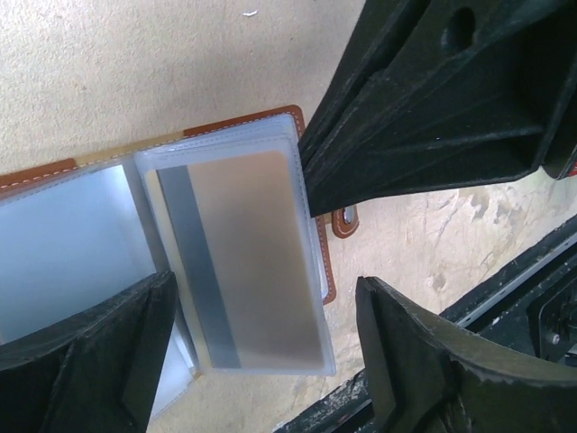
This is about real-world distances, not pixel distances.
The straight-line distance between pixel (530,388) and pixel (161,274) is 12 centimetres.
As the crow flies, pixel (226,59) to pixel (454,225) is 19 centimetres.
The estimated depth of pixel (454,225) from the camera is 27 centimetres.
